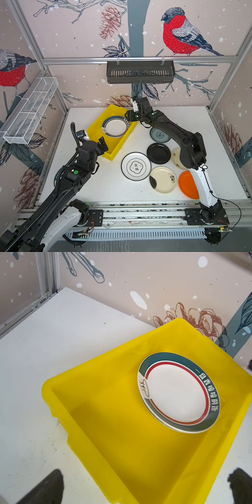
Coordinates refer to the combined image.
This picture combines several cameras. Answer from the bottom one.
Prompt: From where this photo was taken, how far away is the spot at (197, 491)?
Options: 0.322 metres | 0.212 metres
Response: 0.212 metres

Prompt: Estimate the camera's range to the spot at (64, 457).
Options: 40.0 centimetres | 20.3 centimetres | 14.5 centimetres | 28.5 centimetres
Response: 28.5 centimetres

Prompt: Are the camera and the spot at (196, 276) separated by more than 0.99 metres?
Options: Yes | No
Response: No

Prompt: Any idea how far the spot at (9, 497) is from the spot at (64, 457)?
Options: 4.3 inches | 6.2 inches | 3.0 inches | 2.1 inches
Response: 3.0 inches

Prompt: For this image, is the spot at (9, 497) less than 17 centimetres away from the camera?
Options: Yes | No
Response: No

